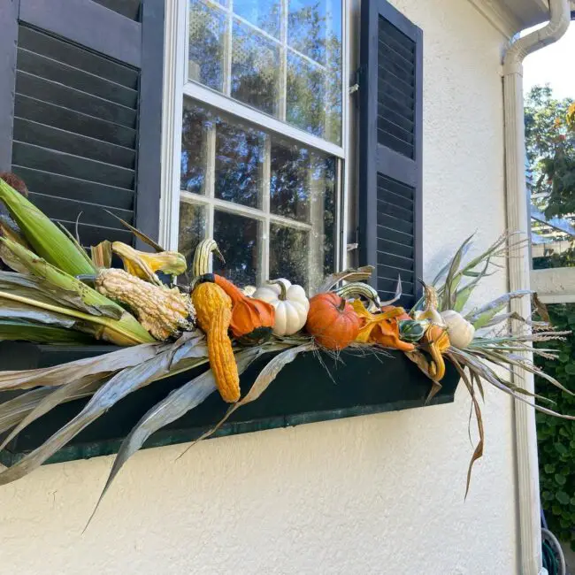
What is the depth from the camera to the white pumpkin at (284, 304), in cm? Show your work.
Edges: (267, 280), (296, 333)
Physical size across the view ≈ 14.5 cm
Apparent size = √((296 − 267)² + (333 − 280)²) = 60 px
Focal length ≈ 520 px
Distance = focal length × physical size ÷ apparent size = 520 × 14.5 ÷ 60 = 125.7 cm
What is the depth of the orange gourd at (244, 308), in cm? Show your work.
Edges: (222, 276), (243, 343)
Physical size across the view ≈ 15.0 cm
Apparent size = √((243 − 222)² + (343 − 276)²) = 70 px
Distance = focal length × physical size ÷ apparent size = 520 × 15.0 ÷ 70 = 111.4 cm
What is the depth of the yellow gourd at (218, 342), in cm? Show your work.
Edges: (206, 281), (236, 401)
Physical size across the view ≈ 24.8 cm
Apparent size = √((236 − 206)² + (401 − 281)²) = 124 px
Distance = focal length × physical size ÷ apparent size = 520 × 24.8 ÷ 124 = 104.0 cm
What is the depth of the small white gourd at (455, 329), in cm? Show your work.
Edges: (452, 310), (465, 348)
Physical size across the view ≈ 13.2 cm
Apparent size = √((465 − 452)² + (348 − 310)²) = 40 px
Distance = focal length × physical size ÷ apparent size = 520 × 13.2 ÷ 40 = 171.6 cm
